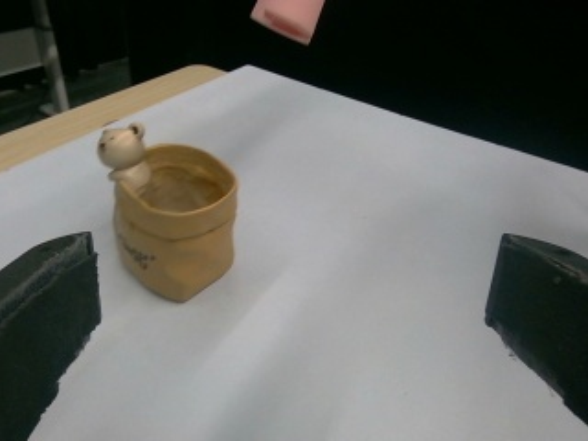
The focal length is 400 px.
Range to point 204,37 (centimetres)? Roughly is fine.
roughly 122 cm

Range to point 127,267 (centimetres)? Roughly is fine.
roughly 27 cm

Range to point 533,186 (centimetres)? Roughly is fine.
roughly 46 cm

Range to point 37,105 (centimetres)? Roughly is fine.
roughly 178 cm

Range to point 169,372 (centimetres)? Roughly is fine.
roughly 23 cm

